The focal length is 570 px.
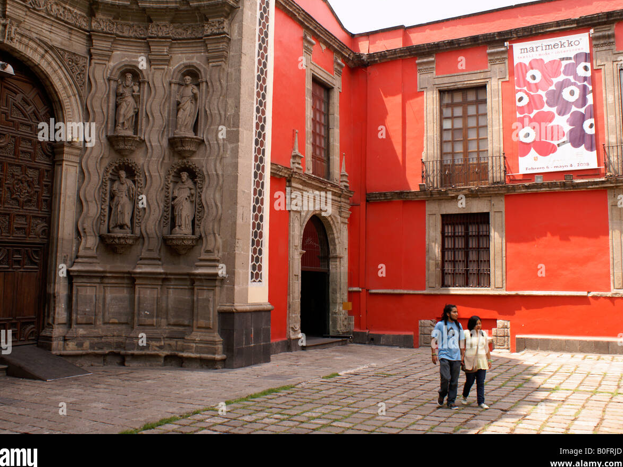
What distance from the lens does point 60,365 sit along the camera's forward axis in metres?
8.81

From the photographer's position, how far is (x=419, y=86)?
15.6m

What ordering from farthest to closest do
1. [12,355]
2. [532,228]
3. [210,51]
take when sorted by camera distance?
[532,228]
[210,51]
[12,355]

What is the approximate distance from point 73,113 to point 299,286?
5.98 m

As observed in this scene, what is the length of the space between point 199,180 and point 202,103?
1401 mm

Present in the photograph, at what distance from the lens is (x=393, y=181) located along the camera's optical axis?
51.7 feet

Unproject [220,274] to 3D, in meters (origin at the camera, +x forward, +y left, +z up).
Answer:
(9.78, 1.55, -0.70)

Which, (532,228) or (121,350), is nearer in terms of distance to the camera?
(121,350)

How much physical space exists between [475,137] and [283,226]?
5.94 m

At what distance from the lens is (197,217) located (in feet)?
33.3

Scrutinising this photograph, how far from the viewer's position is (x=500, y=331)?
14.1m

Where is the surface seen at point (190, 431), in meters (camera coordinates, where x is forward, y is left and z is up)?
(5.60, 1.18, -1.93)

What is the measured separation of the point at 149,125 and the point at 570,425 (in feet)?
26.6

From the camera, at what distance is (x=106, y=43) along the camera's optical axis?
402 inches

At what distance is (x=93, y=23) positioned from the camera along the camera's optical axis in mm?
10147

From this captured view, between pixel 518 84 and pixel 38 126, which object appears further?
pixel 518 84

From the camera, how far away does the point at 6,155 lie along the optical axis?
892 centimetres

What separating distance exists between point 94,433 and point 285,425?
1865 millimetres

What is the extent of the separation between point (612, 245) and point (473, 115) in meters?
4.69

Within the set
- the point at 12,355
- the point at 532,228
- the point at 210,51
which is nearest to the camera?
the point at 12,355

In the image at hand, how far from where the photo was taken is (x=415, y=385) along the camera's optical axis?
28.5 feet

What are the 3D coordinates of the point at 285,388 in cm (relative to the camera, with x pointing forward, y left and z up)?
(813, 37, -218)

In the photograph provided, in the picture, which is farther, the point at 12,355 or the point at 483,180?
the point at 483,180
